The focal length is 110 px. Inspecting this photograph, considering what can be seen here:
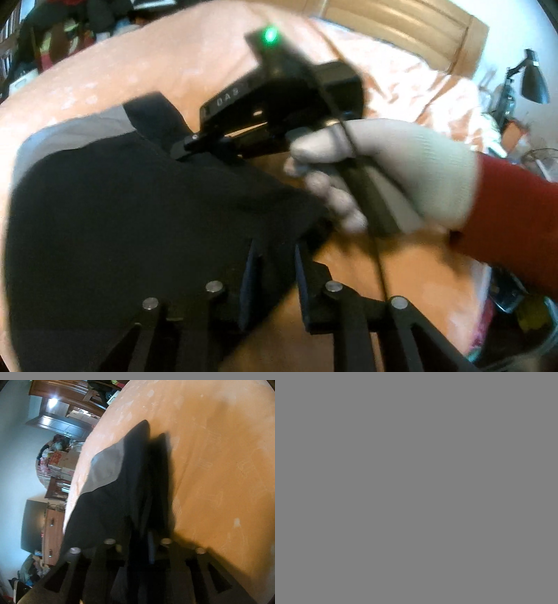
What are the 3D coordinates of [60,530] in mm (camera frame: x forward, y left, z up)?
(1209, 1042, -518)

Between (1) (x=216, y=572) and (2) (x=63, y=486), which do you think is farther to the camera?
(2) (x=63, y=486)

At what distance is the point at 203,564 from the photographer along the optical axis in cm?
5.2

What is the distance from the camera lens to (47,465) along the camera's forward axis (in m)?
1.38

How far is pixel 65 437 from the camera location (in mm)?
1744

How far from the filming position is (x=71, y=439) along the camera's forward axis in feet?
5.88

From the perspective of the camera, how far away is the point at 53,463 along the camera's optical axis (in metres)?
1.44

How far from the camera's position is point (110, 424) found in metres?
0.39

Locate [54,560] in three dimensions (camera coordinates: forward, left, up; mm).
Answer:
(983, 1101, -906)

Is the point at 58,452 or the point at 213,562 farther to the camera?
the point at 58,452

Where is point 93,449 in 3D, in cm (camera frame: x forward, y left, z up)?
(48.1, 20.7, 19.9)

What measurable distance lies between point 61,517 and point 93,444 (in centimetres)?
127.3

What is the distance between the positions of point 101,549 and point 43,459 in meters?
2.10

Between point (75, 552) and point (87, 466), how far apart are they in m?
0.49

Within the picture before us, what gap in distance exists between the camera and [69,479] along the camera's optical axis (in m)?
1.65

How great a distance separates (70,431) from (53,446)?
51.7 cm

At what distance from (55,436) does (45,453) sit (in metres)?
0.52

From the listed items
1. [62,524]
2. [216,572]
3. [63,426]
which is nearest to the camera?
[216,572]

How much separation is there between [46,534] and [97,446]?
1.43 metres

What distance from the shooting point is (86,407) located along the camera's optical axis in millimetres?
1351

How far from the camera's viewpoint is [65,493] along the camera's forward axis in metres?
1.64

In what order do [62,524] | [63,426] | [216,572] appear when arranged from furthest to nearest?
[63,426]
[62,524]
[216,572]

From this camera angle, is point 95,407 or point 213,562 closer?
point 213,562
